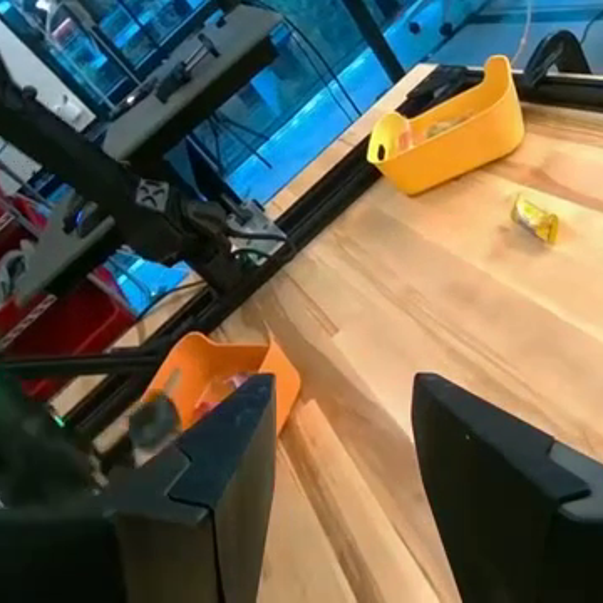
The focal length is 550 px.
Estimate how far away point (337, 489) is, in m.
0.40
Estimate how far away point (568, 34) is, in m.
0.55
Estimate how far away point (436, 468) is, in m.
0.09
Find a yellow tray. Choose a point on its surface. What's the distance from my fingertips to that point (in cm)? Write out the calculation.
Where the fingertips would meet: pixel (354, 396), depth ≈ 10.9 cm
Yellow tray: pixel (436, 144), depth ≈ 52.9 cm
Forward = object depth - fingertip depth = 52.9 - 10.9 = 42.0 cm
Right of the fingertips ≈ 12.0 cm
Down from the fingertips ≈ -17.2 cm
Distance = √(forward² + right² + down²) = √(42.0² + 12.0² + (-17.2)²) = 46.9 cm
